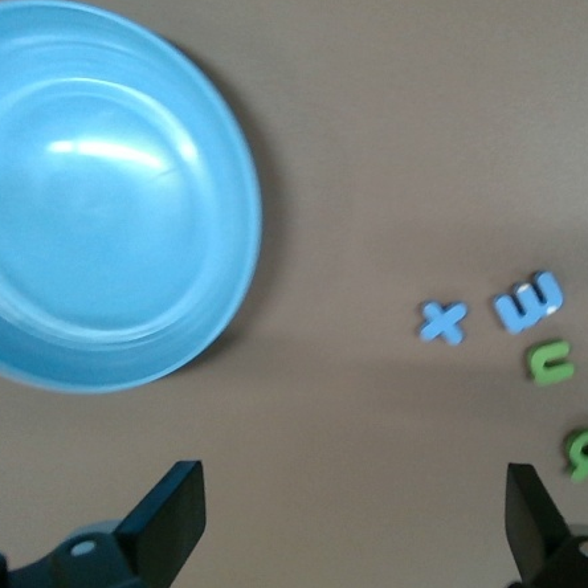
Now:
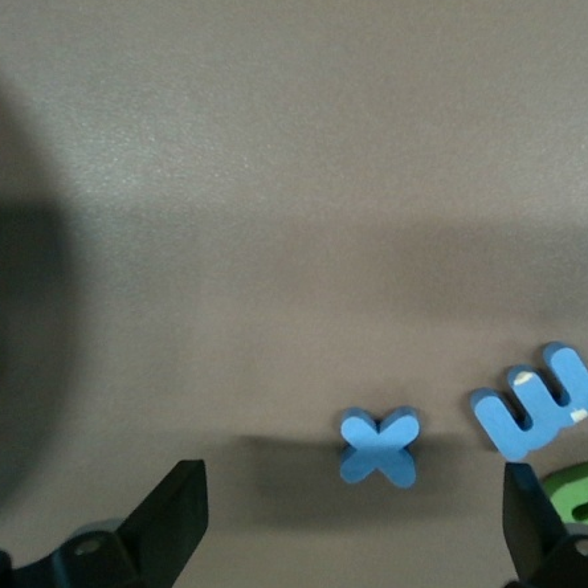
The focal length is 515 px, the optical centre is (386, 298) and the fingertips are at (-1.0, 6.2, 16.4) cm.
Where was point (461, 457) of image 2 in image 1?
[486, 331]
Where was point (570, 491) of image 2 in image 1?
[543, 351]
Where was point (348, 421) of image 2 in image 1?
[427, 307]
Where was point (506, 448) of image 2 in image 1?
[510, 326]
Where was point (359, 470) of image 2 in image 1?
[432, 333]
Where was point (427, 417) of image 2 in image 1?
[470, 307]
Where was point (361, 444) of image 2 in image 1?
[433, 319]
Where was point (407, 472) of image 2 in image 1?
[457, 335]
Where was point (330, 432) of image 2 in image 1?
[417, 312]
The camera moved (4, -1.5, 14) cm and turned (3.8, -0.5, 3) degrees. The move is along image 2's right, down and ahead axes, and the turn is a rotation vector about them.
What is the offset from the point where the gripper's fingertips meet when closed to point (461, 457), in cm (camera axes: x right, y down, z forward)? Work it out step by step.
Match in image 1: (486, 331)
Lens distortion: small
With the camera's turn undone = (486, 331) rotated by (-3.8, 0.5, -3) degrees = (494, 360)
Shift in y = 360 − 457 = -97 px
Pixels from centre = 360 − 298 = 62 px
Depth = (focal length × move down − pixels from centre × move ahead) / shift = (515 × (-1.5) − 62 × 14) / (-97) = (-772.5 − 868) / (-97) = -1640.5 / (-97) = 16.9 cm
Right of the camera = (x − centre x) × depth / focal length = (461 − 386) × 16.9 / 515 = 2.5 cm
Down from the camera = (y − centre y) × depth / focal length = (457 − 298) × 16.9 / 515 = 5.2 cm
Offset = (right, down, depth) − fingertips = (2.5, 5.2, 16.9) − (-1.0, 6.2, 16.4) = (3.5, -1.0, 0.5) cm
Is that point where the fingertips would close? maybe
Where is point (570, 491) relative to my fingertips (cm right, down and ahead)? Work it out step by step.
Match in image 1: (543, 351)
Lens distortion: small
With the camera's turn undone = (543, 351) rotated by (-3.8, 0.5, -3) degrees = (553, 377)
Shift in y = 377 − 491 = -114 px
Pixels from centre = 377 − 298 = 79 px
Depth = (focal length × move down − pixels from centre × move ahead) / shift = (515 × (-1.5) − 79 × 14) / (-114) = (-772.5 − 1106) / (-114) = -1878.5 / (-114) = 16.5 cm
Right of the camera = (x − centre x) × depth / focal length = (570 − 386) × 16.5 / 515 = 5.9 cm
Down from the camera = (y − centre y) × depth / focal length = (491 − 298) × 16.5 / 515 = 6.2 cm
Offset = (right, down, depth) − fingertips = (5.9, 6.2, 16.5) − (-1.0, 6.2, 16.4) = (6.9, 0.0, 0.1) cm
Is that point where the fingertips would close? no
